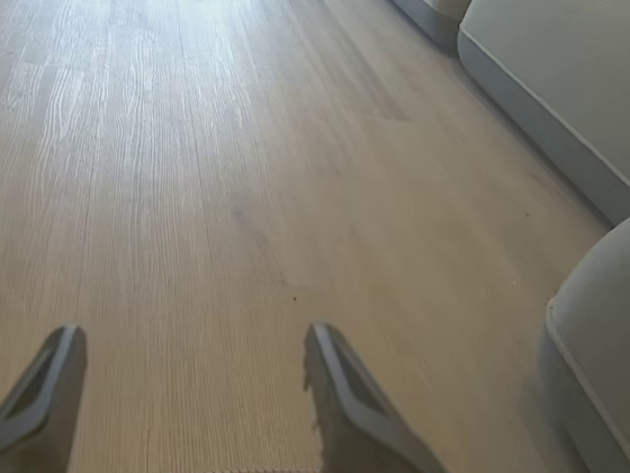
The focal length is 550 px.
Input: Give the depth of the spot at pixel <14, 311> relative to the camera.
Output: Looking through the camera, the spot at pixel <14, 311> is about 619 mm away.
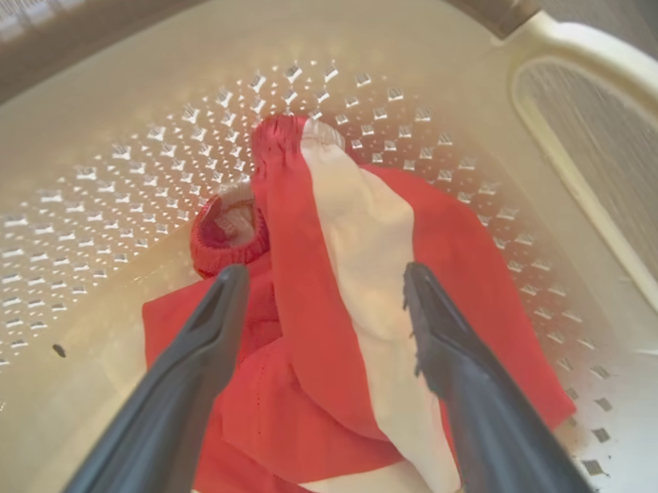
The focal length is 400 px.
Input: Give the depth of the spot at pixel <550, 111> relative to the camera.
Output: Looking through the camera, the spot at pixel <550, 111> is about 302 mm away.
